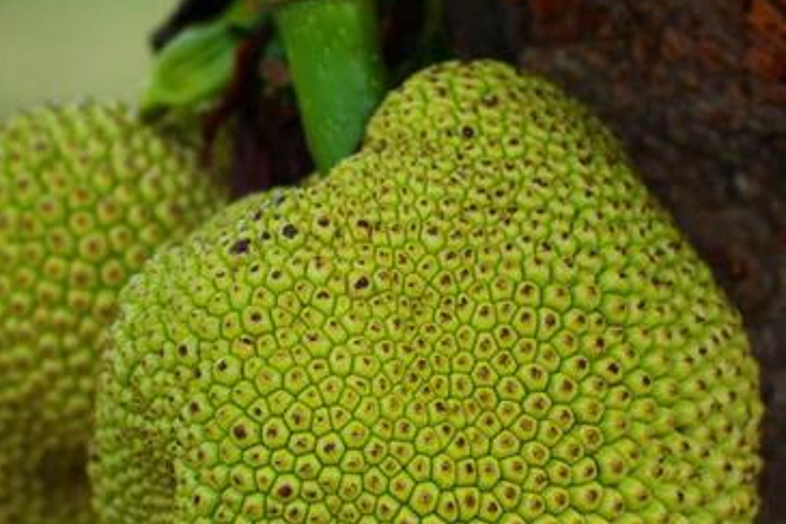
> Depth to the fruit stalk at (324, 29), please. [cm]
I'd estimate 81.8 centimeters.
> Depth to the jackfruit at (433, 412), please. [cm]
I'd estimate 71.8 centimeters.
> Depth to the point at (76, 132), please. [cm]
I'd estimate 88.8 centimeters.
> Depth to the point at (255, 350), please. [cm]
I'd estimate 72.3 centimeters.
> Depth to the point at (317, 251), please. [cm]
I'd estimate 73.3 centimeters.
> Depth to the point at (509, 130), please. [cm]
I'd estimate 76.9 centimeters.
